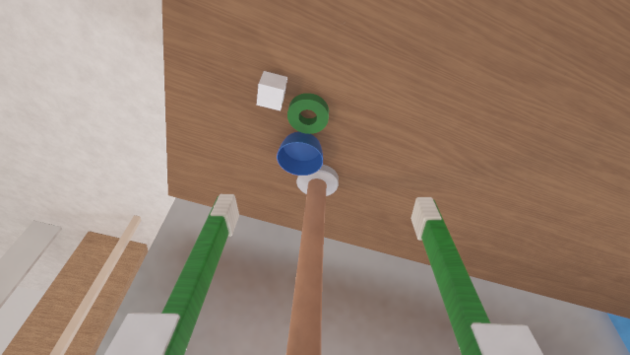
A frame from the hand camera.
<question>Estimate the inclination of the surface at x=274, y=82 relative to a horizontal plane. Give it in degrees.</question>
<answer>89°</answer>
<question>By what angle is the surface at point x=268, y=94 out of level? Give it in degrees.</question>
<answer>0°</answer>
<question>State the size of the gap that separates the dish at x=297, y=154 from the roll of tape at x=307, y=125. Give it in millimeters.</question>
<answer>8 mm</answer>
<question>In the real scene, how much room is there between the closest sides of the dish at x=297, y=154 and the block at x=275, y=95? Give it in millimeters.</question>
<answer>68 mm</answer>
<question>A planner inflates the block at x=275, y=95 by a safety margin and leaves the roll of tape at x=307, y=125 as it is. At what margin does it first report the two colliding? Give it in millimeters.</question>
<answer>13 mm</answer>
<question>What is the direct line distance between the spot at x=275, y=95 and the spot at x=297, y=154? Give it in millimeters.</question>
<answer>162 mm</answer>
